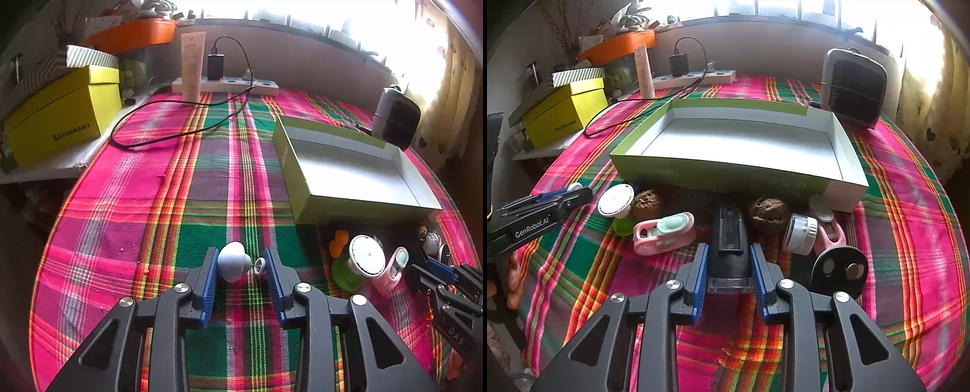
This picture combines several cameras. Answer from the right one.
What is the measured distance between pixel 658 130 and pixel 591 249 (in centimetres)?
18.2

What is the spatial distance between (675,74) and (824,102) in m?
0.40

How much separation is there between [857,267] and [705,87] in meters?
0.46

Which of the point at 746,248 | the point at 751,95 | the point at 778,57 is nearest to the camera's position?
the point at 746,248

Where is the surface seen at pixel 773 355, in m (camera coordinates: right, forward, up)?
(0.028, 0.082, -0.094)

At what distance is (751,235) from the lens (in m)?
0.14

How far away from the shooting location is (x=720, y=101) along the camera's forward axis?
0.23 meters

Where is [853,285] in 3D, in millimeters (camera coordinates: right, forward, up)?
(84, 93, -55)

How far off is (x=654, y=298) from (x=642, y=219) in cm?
8.3

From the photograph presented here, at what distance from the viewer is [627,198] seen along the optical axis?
12.7 centimetres

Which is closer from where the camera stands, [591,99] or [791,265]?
[791,265]

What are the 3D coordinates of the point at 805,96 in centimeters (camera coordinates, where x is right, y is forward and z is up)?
(18.0, 34.6, 24.2)

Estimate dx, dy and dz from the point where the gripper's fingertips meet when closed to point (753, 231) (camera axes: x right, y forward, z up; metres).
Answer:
(0.019, 0.011, 0.014)

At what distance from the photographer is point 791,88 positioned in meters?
0.38

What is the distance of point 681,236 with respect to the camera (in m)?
0.13

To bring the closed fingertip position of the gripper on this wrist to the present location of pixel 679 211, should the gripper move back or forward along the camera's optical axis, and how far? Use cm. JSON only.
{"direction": "forward", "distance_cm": 2.6}

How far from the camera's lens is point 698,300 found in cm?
7.4

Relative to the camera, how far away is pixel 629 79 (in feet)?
1.47

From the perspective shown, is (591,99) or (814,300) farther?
(591,99)

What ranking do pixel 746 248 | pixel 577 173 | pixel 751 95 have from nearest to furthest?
pixel 746 248 → pixel 577 173 → pixel 751 95

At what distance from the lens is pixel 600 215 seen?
6.20 inches

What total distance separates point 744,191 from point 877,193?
154 millimetres

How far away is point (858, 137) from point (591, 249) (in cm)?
38.0

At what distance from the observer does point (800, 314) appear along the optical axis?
0.06 meters

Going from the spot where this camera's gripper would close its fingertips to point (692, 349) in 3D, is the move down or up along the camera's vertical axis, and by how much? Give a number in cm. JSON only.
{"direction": "down", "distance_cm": 5.5}

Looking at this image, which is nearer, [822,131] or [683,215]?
[683,215]

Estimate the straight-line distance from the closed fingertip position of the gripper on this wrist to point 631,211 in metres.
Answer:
0.08
